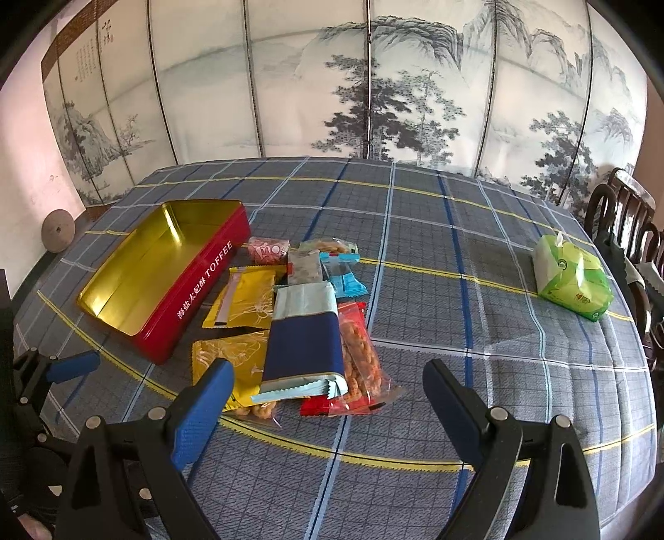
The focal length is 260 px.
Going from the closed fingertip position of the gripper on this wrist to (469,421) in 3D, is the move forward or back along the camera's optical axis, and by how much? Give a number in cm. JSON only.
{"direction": "back", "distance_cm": 6.4}

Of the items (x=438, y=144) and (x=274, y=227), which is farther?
(x=438, y=144)

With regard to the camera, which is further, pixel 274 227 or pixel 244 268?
pixel 274 227

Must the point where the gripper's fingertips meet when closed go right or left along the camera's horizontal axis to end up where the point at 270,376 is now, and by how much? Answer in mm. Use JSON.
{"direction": "left", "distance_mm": 37}

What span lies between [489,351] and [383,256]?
169mm

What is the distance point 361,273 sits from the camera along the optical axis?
0.955 ft

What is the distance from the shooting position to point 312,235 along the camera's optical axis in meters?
0.343

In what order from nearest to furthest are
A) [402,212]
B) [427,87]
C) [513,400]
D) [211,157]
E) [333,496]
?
1. [333,496]
2. [513,400]
3. [402,212]
4. [427,87]
5. [211,157]

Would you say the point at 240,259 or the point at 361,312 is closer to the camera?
the point at 361,312

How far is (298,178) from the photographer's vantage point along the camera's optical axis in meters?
0.477

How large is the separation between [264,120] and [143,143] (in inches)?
30.27

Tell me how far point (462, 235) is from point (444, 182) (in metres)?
0.197

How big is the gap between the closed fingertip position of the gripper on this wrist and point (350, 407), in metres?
0.065

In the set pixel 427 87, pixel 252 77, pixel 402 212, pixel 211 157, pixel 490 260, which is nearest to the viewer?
pixel 490 260

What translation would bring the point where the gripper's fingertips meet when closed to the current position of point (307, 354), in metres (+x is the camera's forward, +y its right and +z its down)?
(0.036, -0.014, 0.008)

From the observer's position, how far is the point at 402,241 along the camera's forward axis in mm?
330

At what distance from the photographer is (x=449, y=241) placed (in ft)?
1.079

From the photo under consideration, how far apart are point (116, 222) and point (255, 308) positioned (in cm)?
50.7

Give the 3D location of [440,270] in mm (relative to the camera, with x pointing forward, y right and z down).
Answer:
(291, 140, -21)

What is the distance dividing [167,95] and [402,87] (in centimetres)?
106.0

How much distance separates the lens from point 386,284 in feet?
0.915

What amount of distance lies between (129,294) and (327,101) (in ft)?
3.057

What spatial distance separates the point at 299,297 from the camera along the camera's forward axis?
220mm

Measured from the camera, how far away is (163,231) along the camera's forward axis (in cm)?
36.8

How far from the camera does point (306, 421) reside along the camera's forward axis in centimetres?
18.4

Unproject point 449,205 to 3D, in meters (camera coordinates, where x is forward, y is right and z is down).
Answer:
(0.400, 0.218, -0.145)

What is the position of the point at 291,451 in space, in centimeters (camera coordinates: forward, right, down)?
(16.6, -2.7, 12.6)
